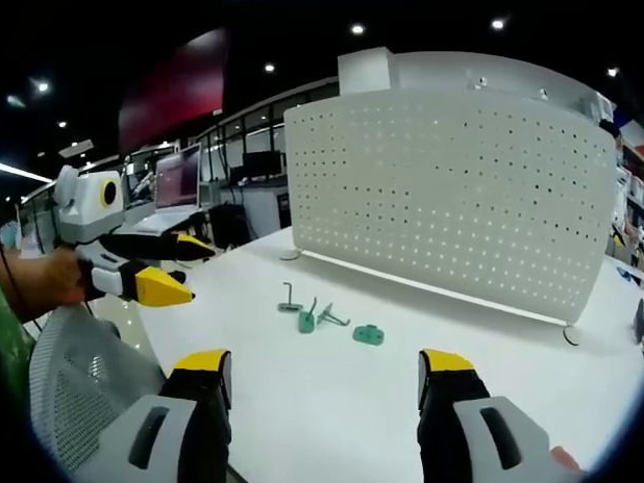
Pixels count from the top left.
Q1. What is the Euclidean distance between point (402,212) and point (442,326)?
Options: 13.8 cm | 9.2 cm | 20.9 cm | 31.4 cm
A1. 20.9 cm

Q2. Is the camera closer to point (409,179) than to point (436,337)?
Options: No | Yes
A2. No

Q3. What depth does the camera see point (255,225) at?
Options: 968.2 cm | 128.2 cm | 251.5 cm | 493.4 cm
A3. 251.5 cm

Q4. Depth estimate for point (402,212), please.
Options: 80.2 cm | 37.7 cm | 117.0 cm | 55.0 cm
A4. 37.7 cm

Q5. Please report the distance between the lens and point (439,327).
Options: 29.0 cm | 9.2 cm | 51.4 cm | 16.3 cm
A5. 29.0 cm

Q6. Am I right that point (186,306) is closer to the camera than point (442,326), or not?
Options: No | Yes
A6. No

